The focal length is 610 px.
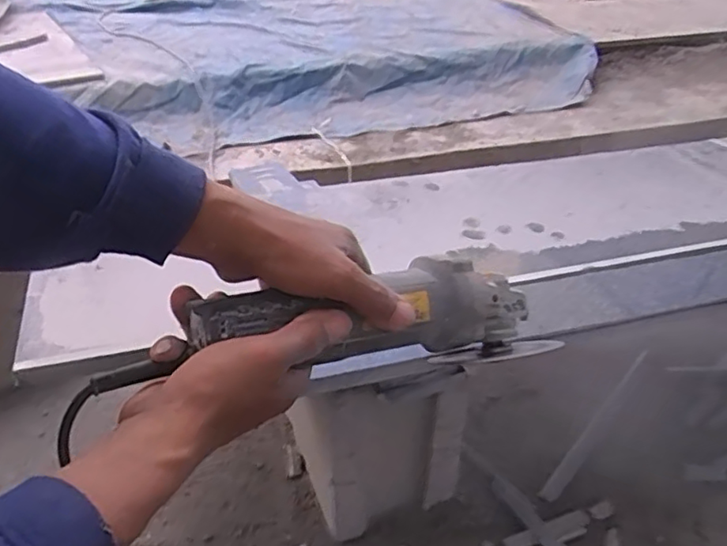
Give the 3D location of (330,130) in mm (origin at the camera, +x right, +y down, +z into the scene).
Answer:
(-92, -391, 1679)

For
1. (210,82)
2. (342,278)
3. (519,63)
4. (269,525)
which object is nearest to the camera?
(342,278)

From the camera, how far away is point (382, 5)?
2.538 m

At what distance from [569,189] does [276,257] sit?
1.793 ft

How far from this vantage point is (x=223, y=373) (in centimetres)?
34.8

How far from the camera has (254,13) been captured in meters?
2.414

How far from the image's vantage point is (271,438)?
0.762 m

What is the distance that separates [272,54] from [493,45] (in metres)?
0.729

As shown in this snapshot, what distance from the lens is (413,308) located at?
440mm

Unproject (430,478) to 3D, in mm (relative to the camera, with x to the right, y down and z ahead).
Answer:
(71, 220, 658)

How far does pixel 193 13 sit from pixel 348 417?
2.294m

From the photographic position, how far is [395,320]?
1.384 ft

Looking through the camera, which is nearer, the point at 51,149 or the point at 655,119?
the point at 51,149

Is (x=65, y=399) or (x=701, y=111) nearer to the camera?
(x=65, y=399)

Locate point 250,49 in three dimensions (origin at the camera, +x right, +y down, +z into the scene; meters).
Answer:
(-0.373, -0.732, 1.985)

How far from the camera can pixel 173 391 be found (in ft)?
1.133

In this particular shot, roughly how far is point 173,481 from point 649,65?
2368mm

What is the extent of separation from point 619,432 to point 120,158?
2.284 feet

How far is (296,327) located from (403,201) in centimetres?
42.2

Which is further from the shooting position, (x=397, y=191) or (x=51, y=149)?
(x=397, y=191)

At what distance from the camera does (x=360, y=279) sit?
1.302ft

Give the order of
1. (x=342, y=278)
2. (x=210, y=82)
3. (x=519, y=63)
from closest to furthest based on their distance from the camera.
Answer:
(x=342, y=278) < (x=210, y=82) < (x=519, y=63)

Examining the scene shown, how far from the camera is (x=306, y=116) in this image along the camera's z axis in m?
1.790
